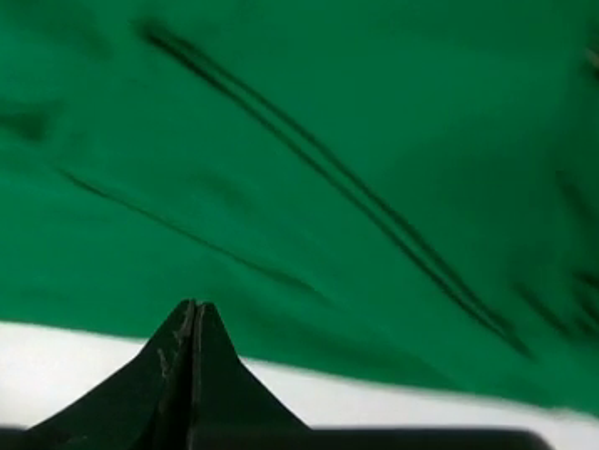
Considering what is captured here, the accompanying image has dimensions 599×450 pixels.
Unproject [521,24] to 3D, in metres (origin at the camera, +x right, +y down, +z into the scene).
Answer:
(0.061, -0.056, 0.192)

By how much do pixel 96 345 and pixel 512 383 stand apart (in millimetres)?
189

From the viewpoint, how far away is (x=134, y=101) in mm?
240

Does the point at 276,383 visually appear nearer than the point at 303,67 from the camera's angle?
No

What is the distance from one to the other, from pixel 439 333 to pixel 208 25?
0.14m

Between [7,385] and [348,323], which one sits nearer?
[348,323]

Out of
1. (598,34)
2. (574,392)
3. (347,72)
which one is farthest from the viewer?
(574,392)

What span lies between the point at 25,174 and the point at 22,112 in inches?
1.16

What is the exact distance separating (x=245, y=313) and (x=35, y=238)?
0.343ft

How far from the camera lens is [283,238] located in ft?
0.81

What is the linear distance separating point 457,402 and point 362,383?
37mm

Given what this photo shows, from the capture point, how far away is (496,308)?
0.23m

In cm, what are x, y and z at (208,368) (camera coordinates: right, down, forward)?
(-1.5, 2.3, 10.3)

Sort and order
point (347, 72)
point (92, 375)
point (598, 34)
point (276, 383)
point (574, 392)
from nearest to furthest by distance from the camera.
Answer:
point (598, 34) → point (347, 72) → point (574, 392) → point (276, 383) → point (92, 375)

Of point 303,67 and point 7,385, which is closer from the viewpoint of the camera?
point 303,67

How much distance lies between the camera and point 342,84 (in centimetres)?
21.5

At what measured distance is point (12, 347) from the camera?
337 millimetres

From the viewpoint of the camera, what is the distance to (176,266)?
0.27 metres

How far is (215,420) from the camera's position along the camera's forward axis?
3.21 inches

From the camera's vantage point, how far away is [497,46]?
196 millimetres

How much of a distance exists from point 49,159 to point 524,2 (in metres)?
0.19

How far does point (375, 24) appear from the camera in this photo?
8.00 inches

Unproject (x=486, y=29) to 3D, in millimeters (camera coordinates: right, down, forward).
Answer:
(53, -56, 195)
